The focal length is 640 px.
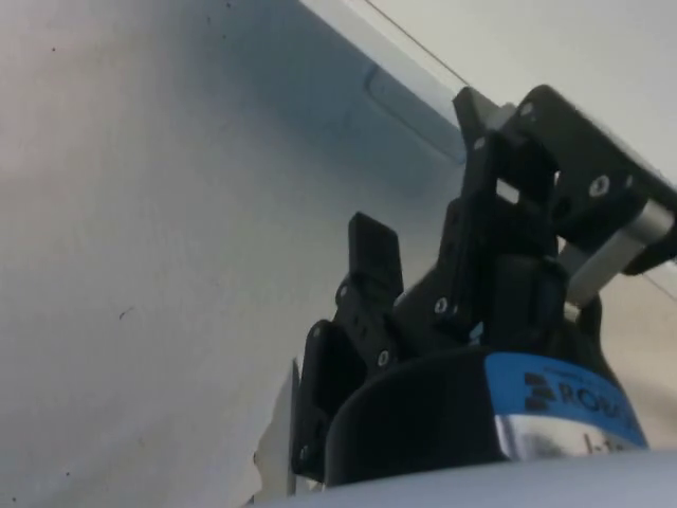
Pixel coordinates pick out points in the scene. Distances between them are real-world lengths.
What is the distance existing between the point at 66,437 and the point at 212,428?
5.19 inches

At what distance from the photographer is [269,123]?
0.52 meters

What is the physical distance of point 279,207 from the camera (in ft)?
1.77

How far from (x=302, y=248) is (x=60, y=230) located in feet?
0.65

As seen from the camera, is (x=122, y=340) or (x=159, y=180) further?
(x=122, y=340)

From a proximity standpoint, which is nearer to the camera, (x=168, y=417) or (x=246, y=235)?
(x=246, y=235)

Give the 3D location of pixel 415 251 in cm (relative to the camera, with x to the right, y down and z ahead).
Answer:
(6.5, -1.2, 55.9)

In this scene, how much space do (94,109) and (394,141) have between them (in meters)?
0.24

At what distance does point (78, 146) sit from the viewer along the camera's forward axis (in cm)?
51.6

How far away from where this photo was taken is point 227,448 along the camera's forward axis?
605 millimetres

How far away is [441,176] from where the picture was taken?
54.1cm

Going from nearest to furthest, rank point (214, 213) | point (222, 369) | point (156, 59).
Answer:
1. point (156, 59)
2. point (214, 213)
3. point (222, 369)

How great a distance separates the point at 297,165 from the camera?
1.741 feet

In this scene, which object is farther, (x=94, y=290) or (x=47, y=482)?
(x=47, y=482)

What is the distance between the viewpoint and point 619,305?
58.5 centimetres

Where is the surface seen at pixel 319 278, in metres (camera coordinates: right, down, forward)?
(-0.018, 0.012, 0.562)

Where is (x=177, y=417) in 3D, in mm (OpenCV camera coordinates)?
(-150, 139, 593)

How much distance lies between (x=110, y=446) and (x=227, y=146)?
0.980ft

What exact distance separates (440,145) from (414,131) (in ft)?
0.08

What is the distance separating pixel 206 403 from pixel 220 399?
13mm

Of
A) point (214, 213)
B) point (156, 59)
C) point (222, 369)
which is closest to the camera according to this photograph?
point (156, 59)

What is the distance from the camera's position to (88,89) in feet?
1.65

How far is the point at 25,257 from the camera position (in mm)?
541
